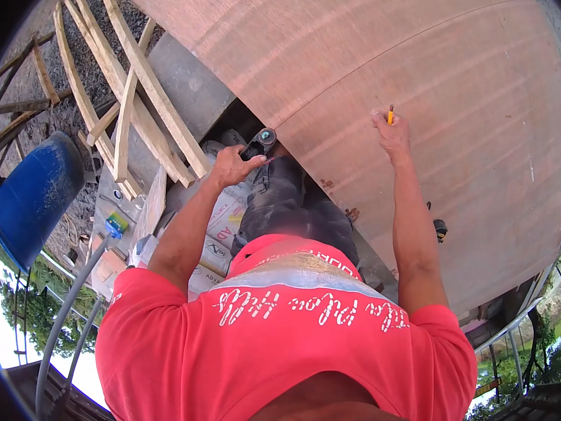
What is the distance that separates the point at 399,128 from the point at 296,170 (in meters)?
0.41

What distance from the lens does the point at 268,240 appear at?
0.46 meters

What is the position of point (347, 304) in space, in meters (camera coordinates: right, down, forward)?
(0.068, 0.097, 0.200)

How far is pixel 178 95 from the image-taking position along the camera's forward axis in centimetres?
55.0

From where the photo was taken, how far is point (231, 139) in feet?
3.00

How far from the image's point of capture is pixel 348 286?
228 millimetres

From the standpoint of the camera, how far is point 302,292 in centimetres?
21.0

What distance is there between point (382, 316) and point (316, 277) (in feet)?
0.29

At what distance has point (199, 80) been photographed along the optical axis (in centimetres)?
52.5

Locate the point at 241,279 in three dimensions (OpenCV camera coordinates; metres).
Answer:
(-0.046, 0.079, 0.235)

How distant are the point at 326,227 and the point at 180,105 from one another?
1.877 feet

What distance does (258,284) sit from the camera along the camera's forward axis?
0.22 meters

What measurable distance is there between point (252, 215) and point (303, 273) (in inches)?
13.09

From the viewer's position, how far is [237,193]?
0.73m

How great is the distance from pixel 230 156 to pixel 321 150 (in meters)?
0.24

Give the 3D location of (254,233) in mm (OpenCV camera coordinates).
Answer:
(-60, 52, 500)

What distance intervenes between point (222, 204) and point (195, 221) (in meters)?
0.36

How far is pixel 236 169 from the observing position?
0.44m
